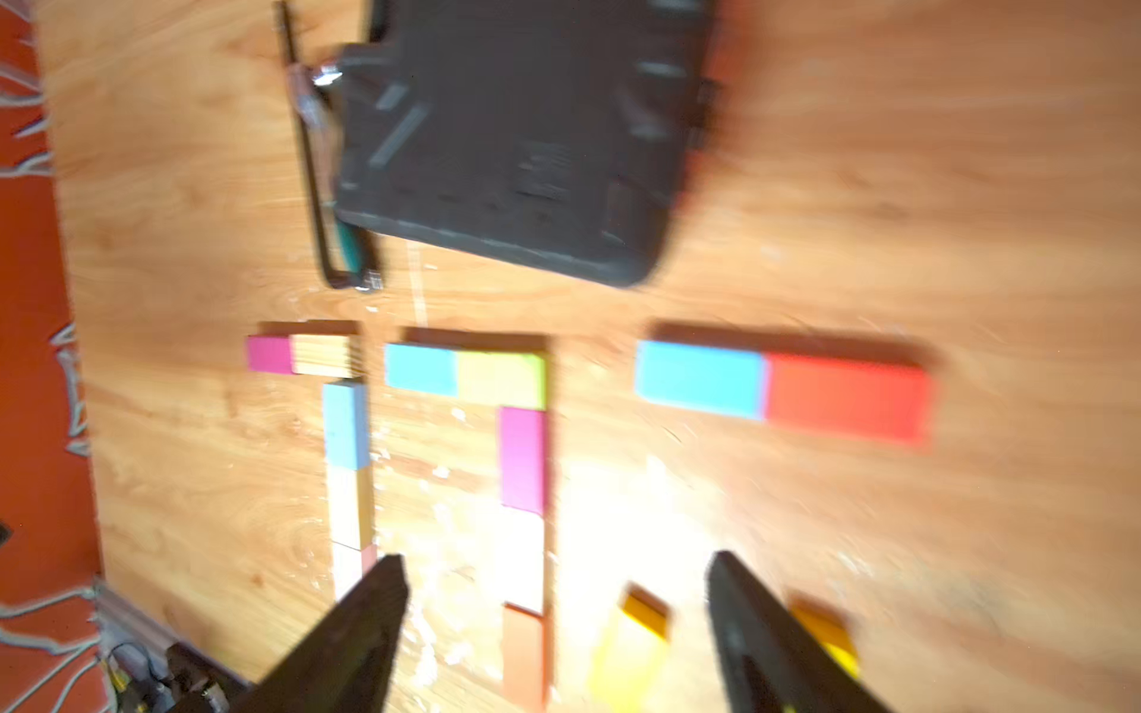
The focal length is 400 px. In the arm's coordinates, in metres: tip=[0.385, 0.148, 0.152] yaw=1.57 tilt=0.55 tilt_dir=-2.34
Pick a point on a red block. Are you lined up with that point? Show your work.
Red block: at (861, 399)
Spot straight below the gripper: (663, 424)
Error right in the picture ≈ 0.086 m
Error up in the picture ≈ 0.024 m
Picture right, in the arm's axes = (cos(yaw), sin(yaw)) = (cos(1.57), sin(1.57)) = (0.001, 1.000)
Picture up, in the arm's axes = (-sin(yaw), cos(yaw)) = (-1.000, 0.001)
Move = error right * picture right + error up * picture up = 0.086 * (0.001, 1.000) + 0.024 * (-1.000, 0.001) = (-0.024, 0.086) m
Target = tip + move = (0.385, 0.148) + (-0.024, 0.086) = (0.361, 0.234) m
Length of the move = sqrt((-0.024)^2 + 0.086^2) = 0.089 m
Lined up (within 0.02 m)? 0.089 >= 0.02, so no
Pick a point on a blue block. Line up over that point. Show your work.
Blue block: at (711, 379)
Spot straight below the gripper: (663, 424)
Error right in the picture ≈ 0.025 m
Error up in the picture ≈ 0.028 m
Picture right, in the arm's axes = (cos(yaw), sin(yaw)) = (cos(1.57), sin(1.57)) = (0.001, 1.000)
Picture up, in the arm's axes = (-sin(yaw), cos(yaw)) = (-1.000, 0.001)
Move = error right * picture right + error up * picture up = 0.025 * (0.001, 1.000) + 0.028 * (-1.000, 0.001) = (-0.028, 0.025) m
Target = tip + move = (0.385, 0.148) + (-0.028, 0.025) = (0.357, 0.173) m
Length of the move = sqrt((-0.028)^2 + 0.025^2) = 0.038 m
Lined up before moving (within 0.02 m)? 0.038 >= 0.02, so no
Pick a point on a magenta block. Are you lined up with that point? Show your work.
Magenta block: at (520, 424)
Spot straight below the gripper: (663, 424)
Error right in the picture ≈ -0.082 m
Error up in the picture ≈ -0.006 m
Picture right, in the arm's axes = (cos(yaw), sin(yaw)) = (cos(1.57), sin(1.57)) = (0.001, 1.000)
Picture up, in the arm's axes = (-sin(yaw), cos(yaw)) = (-1.000, 0.001)
Move = error right * picture right + error up * picture up = -0.082 * (0.001, 1.000) + (-0.006) * (-1.000, 0.001) = (0.006, -0.082) m
Target = tip + move = (0.385, 0.148) + (0.006, -0.082) = (0.391, 0.066) m
Length of the move = sqrt(0.006^2 + (-0.082)^2) = 0.082 m
Lined up (within 0.02 m)? 0.082 >= 0.02, so no
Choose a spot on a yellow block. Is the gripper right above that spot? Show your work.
Yellow block: at (501, 379)
Spot straight below the gripper: (663, 424)
Error right in the picture ≈ -0.095 m
Error up in the picture ≈ 0.019 m
Picture right, in the arm's axes = (cos(yaw), sin(yaw)) = (cos(1.57), sin(1.57)) = (0.001, 1.000)
Picture up, in the arm's axes = (-sin(yaw), cos(yaw)) = (-1.000, 0.001)
Move = error right * picture right + error up * picture up = -0.095 * (0.001, 1.000) + 0.019 * (-1.000, 0.001) = (-0.019, -0.095) m
Target = tip + move = (0.385, 0.148) + (-0.019, -0.095) = (0.366, 0.053) m
Length of the move = sqrt((-0.019)^2 + (-0.095)^2) = 0.097 m
Lined up (within 0.02 m)? 0.097 >= 0.02, so no
